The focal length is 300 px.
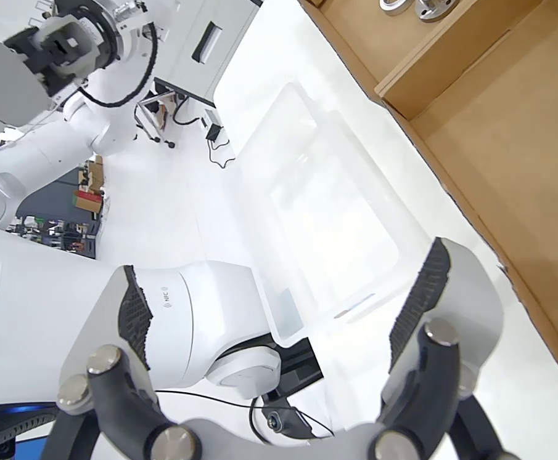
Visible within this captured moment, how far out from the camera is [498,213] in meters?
0.278

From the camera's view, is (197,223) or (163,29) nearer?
(163,29)

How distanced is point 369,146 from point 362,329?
9.83 inches

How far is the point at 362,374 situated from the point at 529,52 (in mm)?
403

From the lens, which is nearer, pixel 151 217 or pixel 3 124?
pixel 3 124

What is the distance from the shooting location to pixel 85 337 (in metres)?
0.086

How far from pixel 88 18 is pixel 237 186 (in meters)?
0.277

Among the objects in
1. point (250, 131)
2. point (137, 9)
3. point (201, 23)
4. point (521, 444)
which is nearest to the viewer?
point (521, 444)

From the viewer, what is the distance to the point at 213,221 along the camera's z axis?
82.32 inches

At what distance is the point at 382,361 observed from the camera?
1.143ft

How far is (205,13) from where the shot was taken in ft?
2.923

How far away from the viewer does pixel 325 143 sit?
1.539 ft

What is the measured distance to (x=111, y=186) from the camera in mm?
4388

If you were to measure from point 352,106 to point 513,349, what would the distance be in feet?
1.205

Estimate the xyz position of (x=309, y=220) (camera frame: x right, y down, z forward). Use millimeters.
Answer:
(44, -14, 474)

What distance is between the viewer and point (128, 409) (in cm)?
6.3

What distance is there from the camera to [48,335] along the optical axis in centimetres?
34.8

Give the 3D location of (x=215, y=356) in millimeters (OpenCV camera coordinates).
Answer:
(-112, 215, 489)

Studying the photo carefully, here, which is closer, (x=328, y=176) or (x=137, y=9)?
(x=137, y=9)

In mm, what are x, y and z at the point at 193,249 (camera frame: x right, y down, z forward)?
(-674, 157, 2275)

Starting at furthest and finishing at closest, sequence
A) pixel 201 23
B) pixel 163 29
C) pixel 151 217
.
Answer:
pixel 151 217 → pixel 201 23 → pixel 163 29

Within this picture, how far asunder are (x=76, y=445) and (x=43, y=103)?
0.898 feet

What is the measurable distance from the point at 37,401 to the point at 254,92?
24.52 inches
